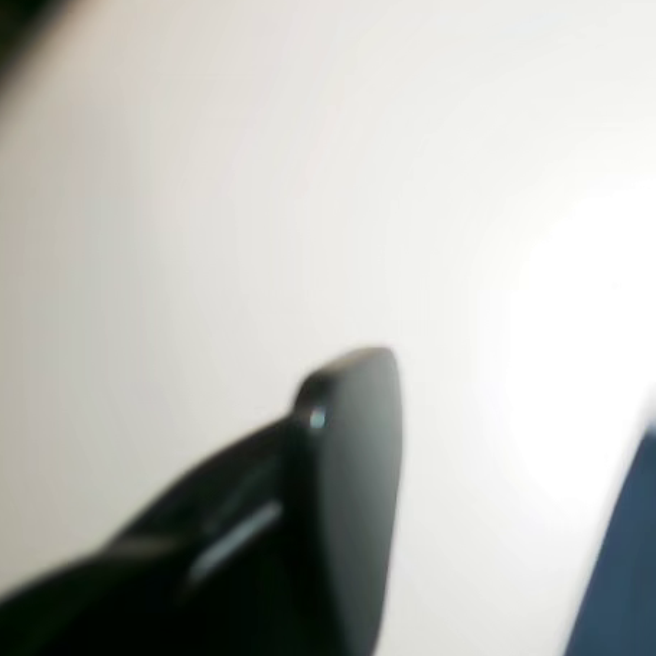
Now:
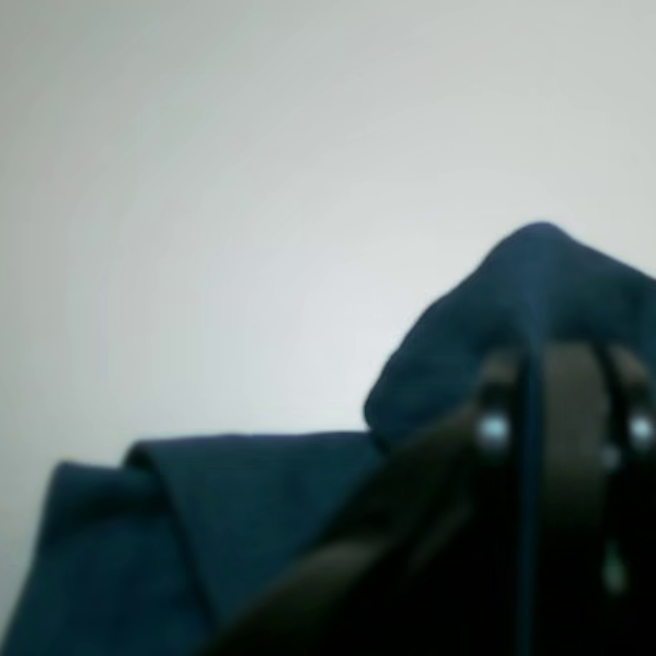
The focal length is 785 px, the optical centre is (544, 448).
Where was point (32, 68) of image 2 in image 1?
[634, 132]
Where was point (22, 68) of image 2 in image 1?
[629, 132]
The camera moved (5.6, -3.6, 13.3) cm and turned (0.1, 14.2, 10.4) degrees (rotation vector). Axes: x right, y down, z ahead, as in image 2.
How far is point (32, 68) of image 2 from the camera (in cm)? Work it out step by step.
Same point in image 1: (634, 132)
Lens distortion: small
With the camera's turn undone = (634, 132) rotated by (-0.1, -14.2, -10.4) degrees = (380, 137)
Parallax in x = 380 − 32 = 348 px
Pixels from centre = 380 − 544 = -164 px
Depth = (focal length × move right − pixels from centre × move ahead) / parallax = (785 × 5.6 − (-164) × 13.3) / 348 = (4396 − (-2181.2)) / 348 = 6577.2 / 348 = 18.9 cm
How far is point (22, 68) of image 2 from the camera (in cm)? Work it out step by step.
Same point in image 1: (629, 132)
Lens distortion: too large to triangulate
Depth ≈ 18.7 cm
